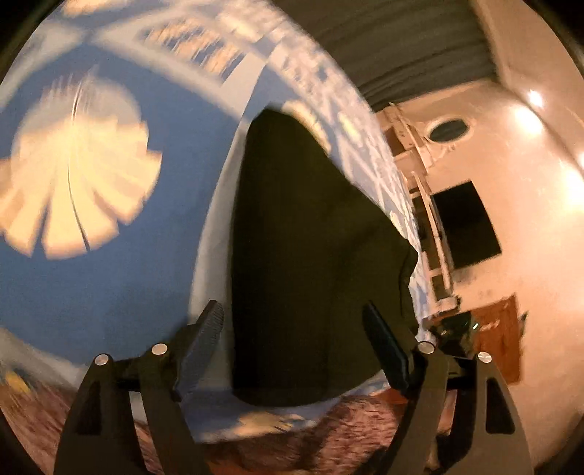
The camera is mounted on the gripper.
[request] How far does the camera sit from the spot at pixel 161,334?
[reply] 4.0 inches
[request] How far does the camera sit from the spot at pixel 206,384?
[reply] 4.4 inches
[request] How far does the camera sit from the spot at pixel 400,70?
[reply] 81.0 inches
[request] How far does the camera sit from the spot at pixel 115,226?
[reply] 3.9 inches
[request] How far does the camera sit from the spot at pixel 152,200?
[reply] 4.7 inches
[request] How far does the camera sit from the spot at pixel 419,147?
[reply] 86.5 inches
